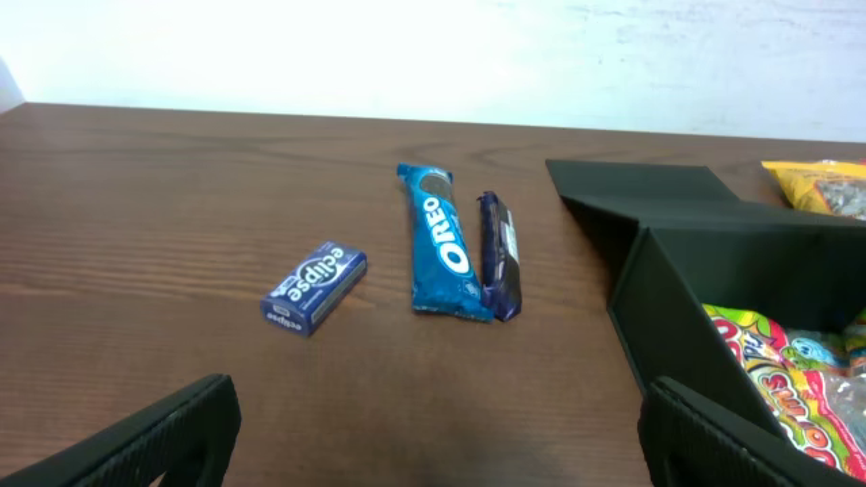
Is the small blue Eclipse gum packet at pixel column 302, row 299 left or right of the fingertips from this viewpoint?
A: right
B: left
B: left
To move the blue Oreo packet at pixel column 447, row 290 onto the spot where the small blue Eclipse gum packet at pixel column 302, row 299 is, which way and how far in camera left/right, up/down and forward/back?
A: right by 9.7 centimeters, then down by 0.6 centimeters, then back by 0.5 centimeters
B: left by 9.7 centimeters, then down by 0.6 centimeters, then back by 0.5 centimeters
B: left by 9.7 centimeters, then down by 0.6 centimeters, then back by 0.5 centimeters
